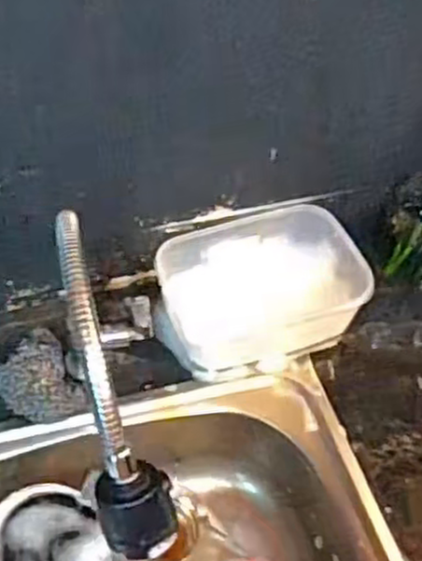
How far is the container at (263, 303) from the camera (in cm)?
76.5
